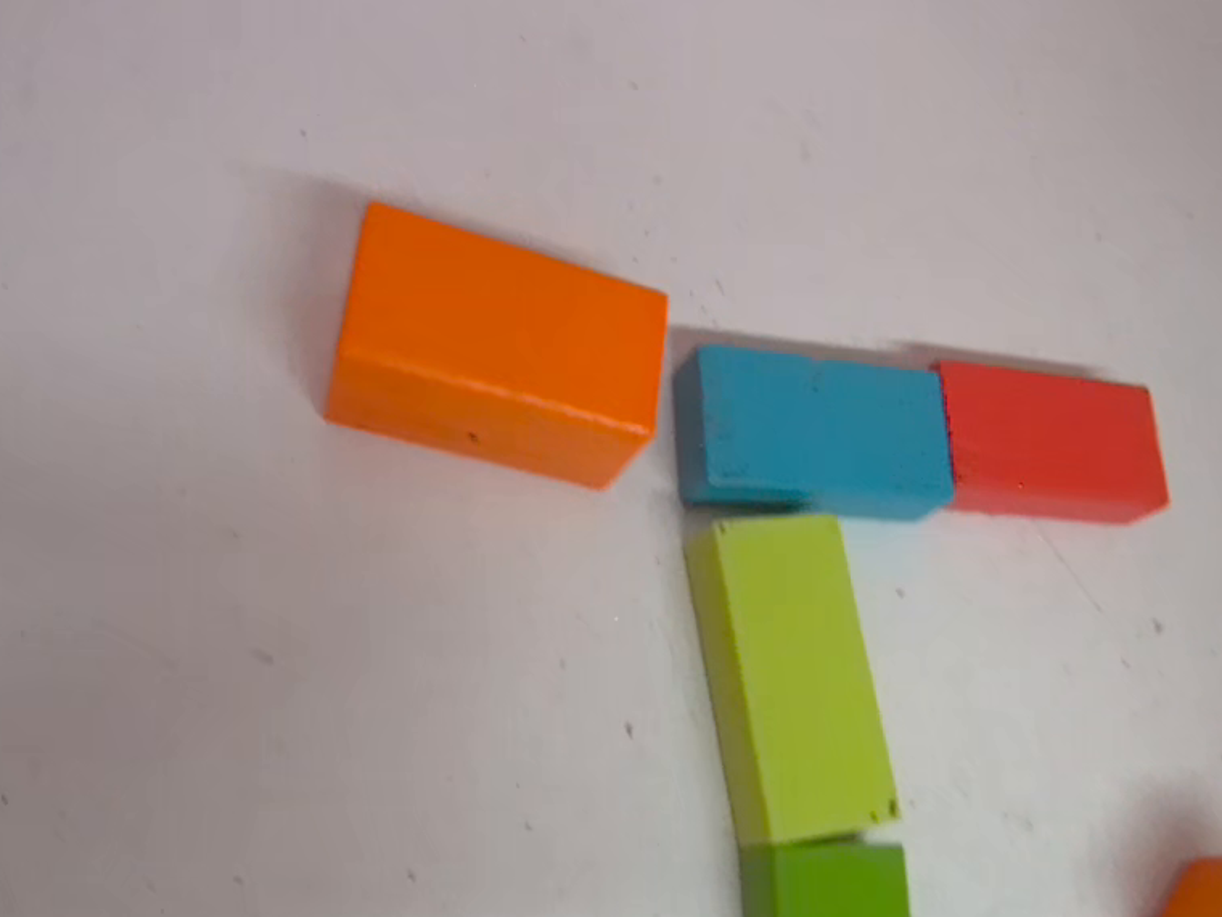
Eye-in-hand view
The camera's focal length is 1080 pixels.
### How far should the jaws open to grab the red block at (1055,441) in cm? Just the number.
3.2

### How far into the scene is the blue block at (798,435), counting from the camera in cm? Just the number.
22.8

